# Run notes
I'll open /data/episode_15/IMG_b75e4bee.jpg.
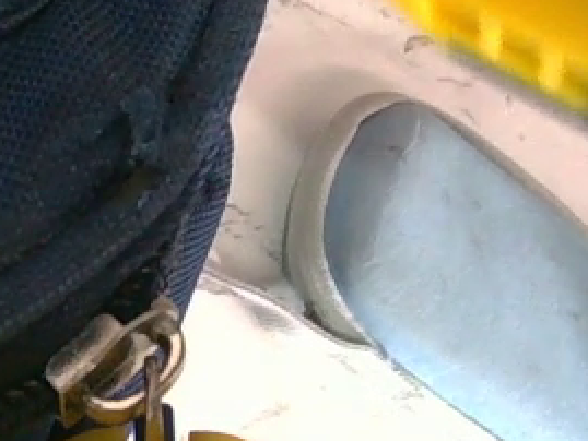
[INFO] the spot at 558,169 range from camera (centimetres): 35.4
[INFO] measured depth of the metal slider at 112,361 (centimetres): 9.0
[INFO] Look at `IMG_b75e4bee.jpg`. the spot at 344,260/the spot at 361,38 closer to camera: spot at 344,260
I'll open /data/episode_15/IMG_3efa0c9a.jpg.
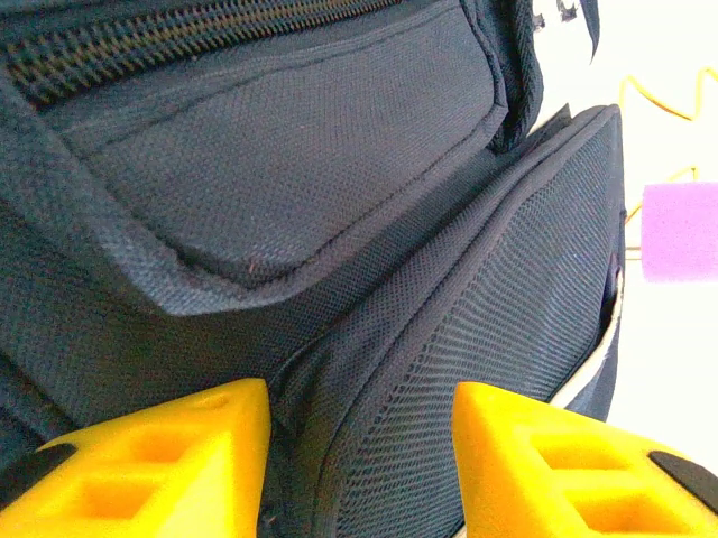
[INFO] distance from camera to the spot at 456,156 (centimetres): 12.0
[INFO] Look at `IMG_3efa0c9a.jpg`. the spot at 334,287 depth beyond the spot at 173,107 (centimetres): 3.2
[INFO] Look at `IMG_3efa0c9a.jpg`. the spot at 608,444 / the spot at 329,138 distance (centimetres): 7.2
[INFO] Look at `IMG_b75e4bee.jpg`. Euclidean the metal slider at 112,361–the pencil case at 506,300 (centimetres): 19.4
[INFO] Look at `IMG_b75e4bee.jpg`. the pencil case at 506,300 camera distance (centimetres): 26.6
